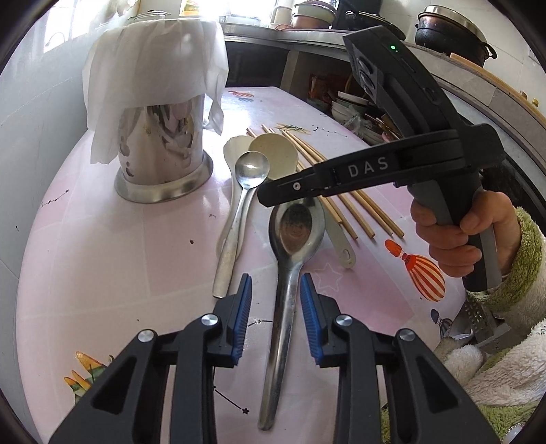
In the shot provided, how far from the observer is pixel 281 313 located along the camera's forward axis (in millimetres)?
128

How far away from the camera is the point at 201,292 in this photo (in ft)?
0.43

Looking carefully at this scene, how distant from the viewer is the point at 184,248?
0.502ft

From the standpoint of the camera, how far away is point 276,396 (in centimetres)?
9.1

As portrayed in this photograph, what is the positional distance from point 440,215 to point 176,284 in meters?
0.19

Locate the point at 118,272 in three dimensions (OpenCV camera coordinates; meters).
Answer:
(-0.116, 0.037, 0.123)

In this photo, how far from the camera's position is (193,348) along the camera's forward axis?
0.192 ft

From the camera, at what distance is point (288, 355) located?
113 mm

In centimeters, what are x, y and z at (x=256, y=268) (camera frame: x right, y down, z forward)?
(-1.2, 3.4, 15.5)

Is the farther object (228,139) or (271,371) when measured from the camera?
(228,139)

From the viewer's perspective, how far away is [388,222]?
0.22m

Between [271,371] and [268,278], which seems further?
[268,278]

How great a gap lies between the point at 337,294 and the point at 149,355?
0.14 meters

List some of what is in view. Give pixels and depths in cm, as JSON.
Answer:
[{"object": "big spoon", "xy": [290, 253], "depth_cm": 13.6}]

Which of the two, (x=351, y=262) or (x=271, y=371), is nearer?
(x=271, y=371)

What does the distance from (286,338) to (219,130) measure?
18.8cm

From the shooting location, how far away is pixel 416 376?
38 millimetres

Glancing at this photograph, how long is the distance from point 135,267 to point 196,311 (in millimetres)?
59
